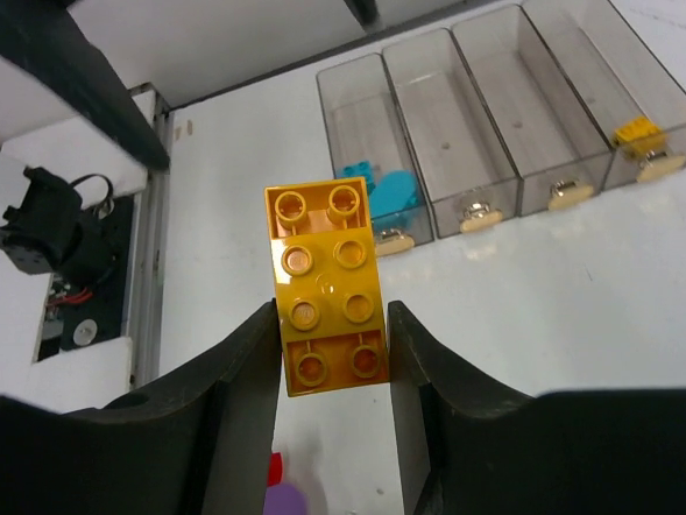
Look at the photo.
Input: How far away does the spot at pixel (423, 421) sit from the point where this was shot (cm)?
Output: ~7.3 cm.
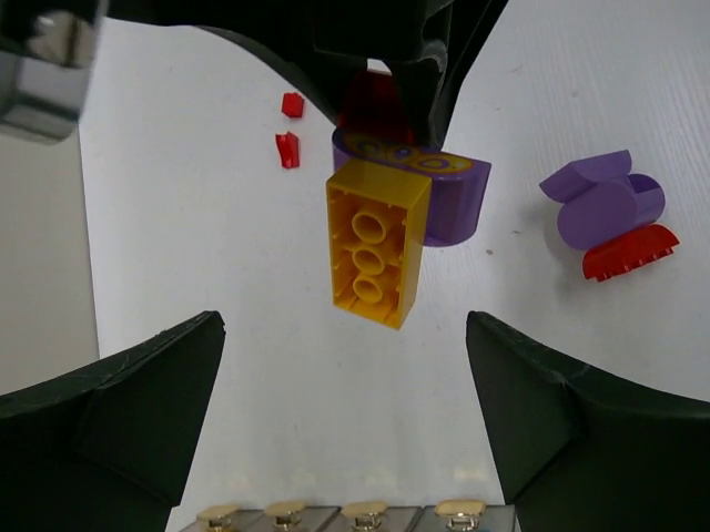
Input: How far away does the spot at pixel (659, 372) sit from the point where this was shot (cm)?
Output: ~31.9 cm.
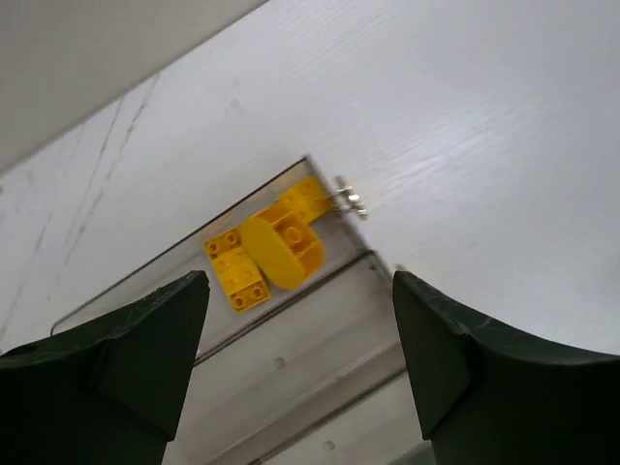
Input: How far away does the spot at pixel (200, 390) sit from the point where this was shot (cm)?
Output: ~31.9 cm.
